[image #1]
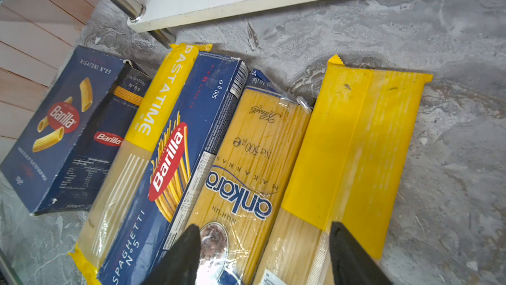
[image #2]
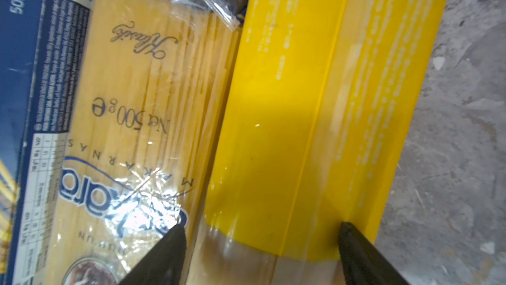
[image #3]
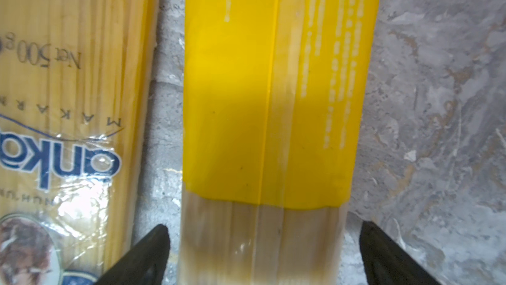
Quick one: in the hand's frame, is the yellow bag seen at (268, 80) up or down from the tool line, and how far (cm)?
Up 6.6 cm
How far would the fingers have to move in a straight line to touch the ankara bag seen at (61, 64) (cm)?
11.5 cm
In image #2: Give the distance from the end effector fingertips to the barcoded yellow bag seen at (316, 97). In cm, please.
6.4 cm
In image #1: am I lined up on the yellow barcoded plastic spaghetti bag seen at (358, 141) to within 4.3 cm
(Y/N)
N
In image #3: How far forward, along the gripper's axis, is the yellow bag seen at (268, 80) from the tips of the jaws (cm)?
0.9 cm
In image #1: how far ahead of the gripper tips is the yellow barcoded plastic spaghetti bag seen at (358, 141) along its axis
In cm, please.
8.5 cm
